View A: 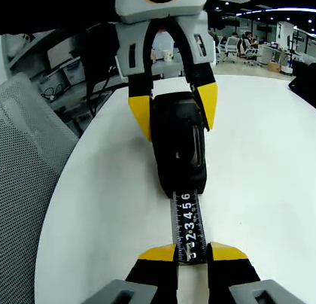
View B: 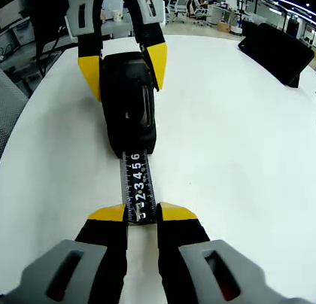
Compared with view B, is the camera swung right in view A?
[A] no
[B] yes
[A] no
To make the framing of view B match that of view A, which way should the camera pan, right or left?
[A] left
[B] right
[A] left
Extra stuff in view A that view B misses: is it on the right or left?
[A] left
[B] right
[A] left
